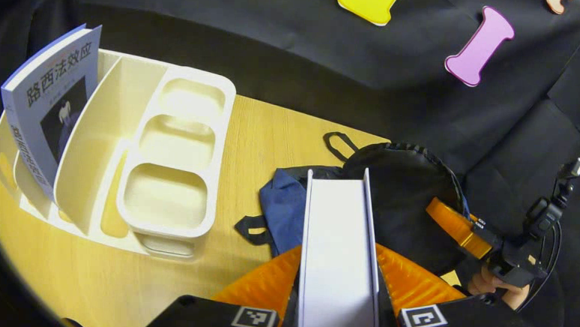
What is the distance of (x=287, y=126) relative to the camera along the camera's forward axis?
0.628 meters

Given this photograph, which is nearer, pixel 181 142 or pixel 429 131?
pixel 181 142

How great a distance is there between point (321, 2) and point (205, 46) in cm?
29.1

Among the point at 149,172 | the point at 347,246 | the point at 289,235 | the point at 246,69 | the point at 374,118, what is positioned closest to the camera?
the point at 347,246

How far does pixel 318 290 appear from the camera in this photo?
0.310 ft

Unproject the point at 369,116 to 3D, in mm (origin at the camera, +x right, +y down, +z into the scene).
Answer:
(247, -168, 713)

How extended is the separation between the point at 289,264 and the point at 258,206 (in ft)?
1.050

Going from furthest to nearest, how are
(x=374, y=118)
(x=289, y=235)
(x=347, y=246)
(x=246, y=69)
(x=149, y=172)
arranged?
(x=374, y=118), (x=246, y=69), (x=289, y=235), (x=149, y=172), (x=347, y=246)

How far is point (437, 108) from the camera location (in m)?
0.627

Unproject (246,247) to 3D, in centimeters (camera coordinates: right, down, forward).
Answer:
(-7.5, 15.4, 36.5)

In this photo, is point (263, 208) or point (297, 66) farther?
point (297, 66)

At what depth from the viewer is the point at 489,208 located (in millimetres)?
716

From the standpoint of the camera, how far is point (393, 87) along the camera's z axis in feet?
2.030

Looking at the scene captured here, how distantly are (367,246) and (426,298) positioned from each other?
1.69 inches

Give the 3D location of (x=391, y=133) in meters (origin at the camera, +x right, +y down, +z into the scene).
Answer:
(0.341, -0.116, 0.751)

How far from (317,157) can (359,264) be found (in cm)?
49.4

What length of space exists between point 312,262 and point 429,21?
0.672 meters

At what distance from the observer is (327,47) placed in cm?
52.0

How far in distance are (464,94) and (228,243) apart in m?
0.776

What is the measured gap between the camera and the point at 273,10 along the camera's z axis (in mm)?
430

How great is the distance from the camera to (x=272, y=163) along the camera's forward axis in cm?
51.9

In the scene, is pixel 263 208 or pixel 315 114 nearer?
pixel 263 208

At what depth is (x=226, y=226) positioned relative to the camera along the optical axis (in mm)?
374
